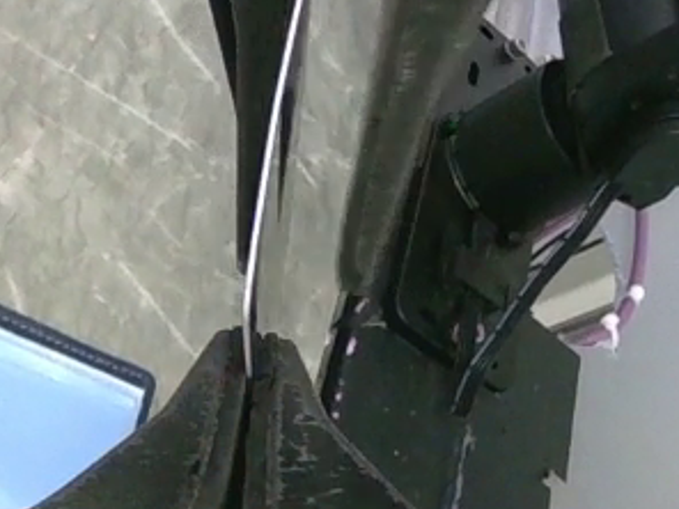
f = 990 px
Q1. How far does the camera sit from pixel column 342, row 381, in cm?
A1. 37.3cm

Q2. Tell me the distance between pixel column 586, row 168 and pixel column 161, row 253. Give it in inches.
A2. 6.7in

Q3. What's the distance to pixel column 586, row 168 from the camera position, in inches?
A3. 15.5in

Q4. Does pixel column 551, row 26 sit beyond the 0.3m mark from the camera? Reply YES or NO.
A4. YES

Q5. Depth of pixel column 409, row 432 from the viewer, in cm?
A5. 38.5cm

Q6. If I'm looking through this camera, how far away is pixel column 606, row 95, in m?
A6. 0.363m

